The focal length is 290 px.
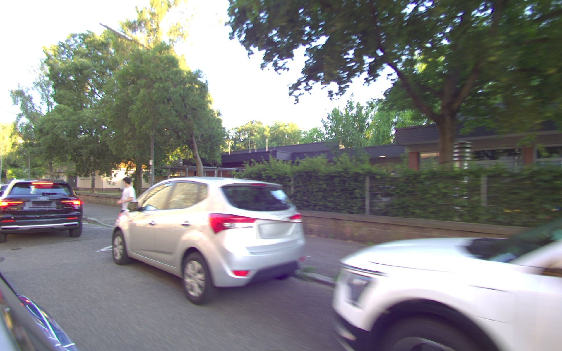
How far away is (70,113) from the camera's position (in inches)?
771

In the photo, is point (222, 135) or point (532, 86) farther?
point (222, 135)

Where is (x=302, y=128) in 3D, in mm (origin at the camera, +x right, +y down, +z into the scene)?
(6281, -10914, 70739)

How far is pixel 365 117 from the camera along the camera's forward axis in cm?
4825

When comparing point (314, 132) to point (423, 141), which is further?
point (314, 132)

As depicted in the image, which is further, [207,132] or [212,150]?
[212,150]

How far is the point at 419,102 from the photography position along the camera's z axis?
713 centimetres

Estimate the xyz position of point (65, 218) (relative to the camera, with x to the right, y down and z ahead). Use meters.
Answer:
(-5.16, 1.03, 7.15)

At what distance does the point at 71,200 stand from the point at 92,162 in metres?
22.2

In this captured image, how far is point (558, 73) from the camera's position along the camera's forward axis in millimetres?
5028

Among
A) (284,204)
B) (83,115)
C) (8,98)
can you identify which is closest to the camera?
(284,204)

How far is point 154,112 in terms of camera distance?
12506 mm

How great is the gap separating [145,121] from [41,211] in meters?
6.27

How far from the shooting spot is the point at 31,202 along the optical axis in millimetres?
7017

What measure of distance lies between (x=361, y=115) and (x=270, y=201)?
4605 centimetres

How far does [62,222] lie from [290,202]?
6409 millimetres

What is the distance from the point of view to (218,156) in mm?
16573

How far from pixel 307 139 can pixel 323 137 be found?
998 cm

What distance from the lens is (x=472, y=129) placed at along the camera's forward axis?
8.54 metres

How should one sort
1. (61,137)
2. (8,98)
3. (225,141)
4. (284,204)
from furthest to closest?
(8,98) > (61,137) > (225,141) > (284,204)

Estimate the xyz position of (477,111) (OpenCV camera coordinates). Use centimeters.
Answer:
(555, -169, 808)

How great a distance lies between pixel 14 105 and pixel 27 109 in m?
3.13

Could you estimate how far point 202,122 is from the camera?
1523 centimetres
